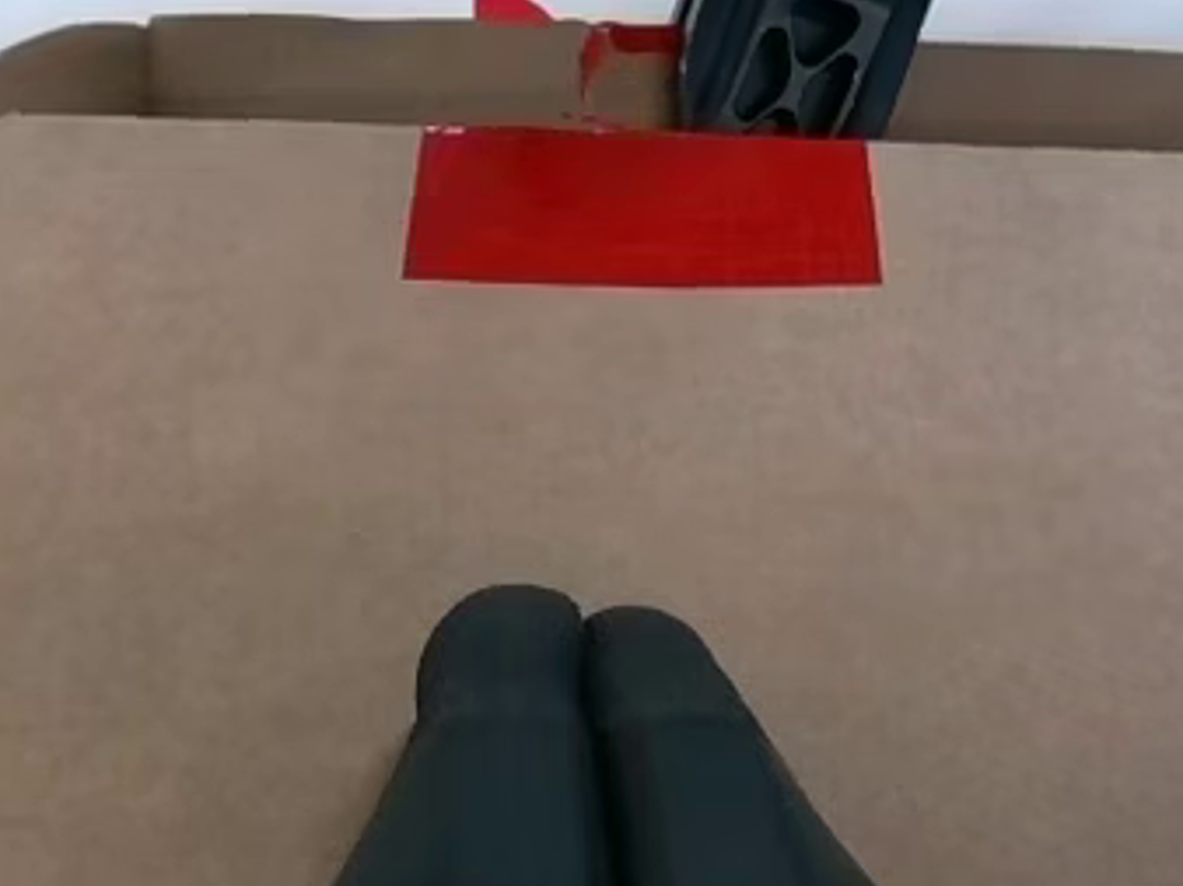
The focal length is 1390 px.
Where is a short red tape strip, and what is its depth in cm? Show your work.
Location: (638, 208)
Edge pixels: (416, 204), (878, 216)
Span in pixels = sqrt((878 - 416)**2 + (216 - 204)**2) = 462 px
Real span ~ 4.3 cm
Distance from the camera = focal length * real span / span in pixels = 1390 * 4.3 / 462 = 12.9 cm
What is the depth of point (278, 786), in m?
0.098
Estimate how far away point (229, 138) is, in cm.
14.1
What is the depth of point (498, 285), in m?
0.126
